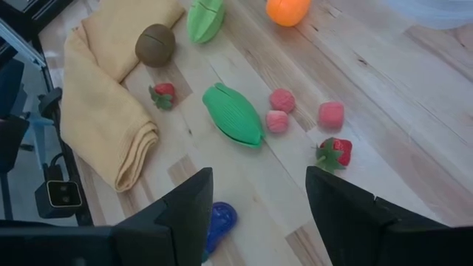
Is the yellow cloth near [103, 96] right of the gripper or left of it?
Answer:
Left
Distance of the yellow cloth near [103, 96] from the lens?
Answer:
38.0 centimeters
